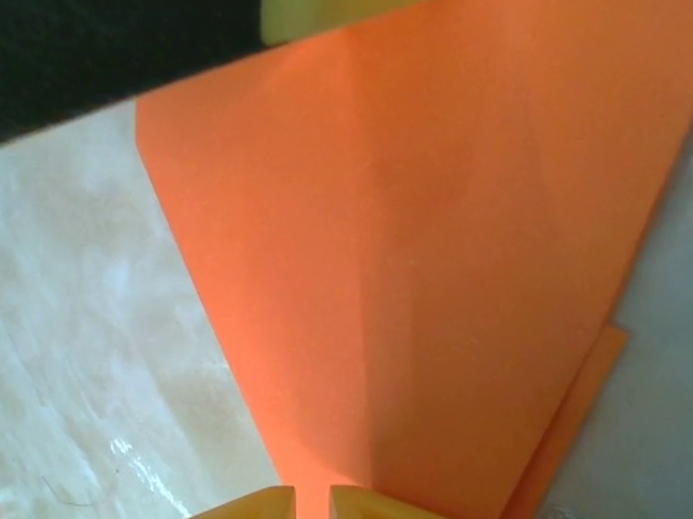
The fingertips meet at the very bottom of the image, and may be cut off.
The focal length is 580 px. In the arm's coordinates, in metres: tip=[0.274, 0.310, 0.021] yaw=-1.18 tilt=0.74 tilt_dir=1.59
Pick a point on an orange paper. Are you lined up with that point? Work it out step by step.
Orange paper: at (409, 196)
Going straight down, the gripper lands at: (355, 485)
Error right in the image ≈ 0.011 m
Error up in the image ≈ 0.051 m
Image right, in the arm's axes = (cos(yaw), sin(yaw)) = (cos(-1.18), sin(-1.18)) = (0.381, -0.925)
Image up, in the arm's axes = (-sin(yaw), cos(yaw)) = (0.925, 0.381)
Move = error right * image right + error up * image up = 0.011 * (0.381, -0.925) + 0.051 * (0.925, 0.381) = (0.051, 0.009) m
Goal = tip + move = (0.274, 0.310) + (0.051, 0.009) = (0.325, 0.319) m
Length of the move = sqrt(0.051^2 + 0.009^2) = 0.052 m
Lined up (within 0.02 m)? 0.052 >= 0.02, so no
